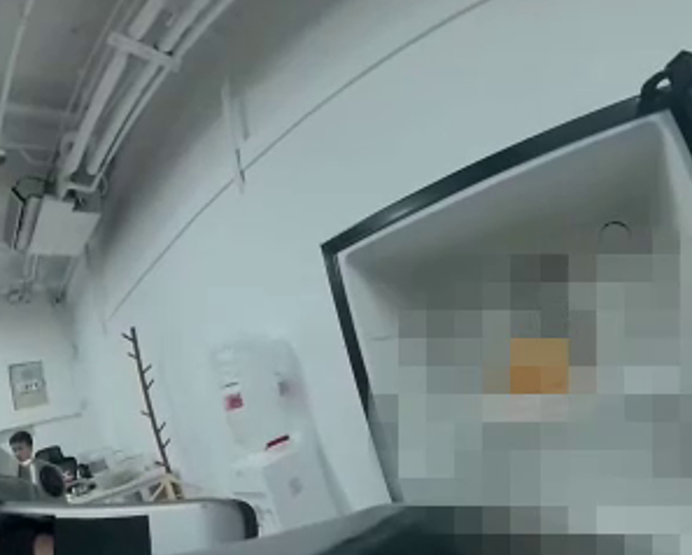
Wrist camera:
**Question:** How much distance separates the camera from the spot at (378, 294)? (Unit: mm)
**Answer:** 453 mm

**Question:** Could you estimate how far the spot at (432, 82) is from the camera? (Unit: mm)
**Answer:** 1104 mm

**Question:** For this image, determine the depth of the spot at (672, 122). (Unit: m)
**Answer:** 0.205 m

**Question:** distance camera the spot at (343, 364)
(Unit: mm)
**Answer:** 1270 mm

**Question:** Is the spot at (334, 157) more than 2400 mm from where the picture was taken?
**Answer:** No

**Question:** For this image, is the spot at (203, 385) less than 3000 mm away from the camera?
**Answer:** Yes

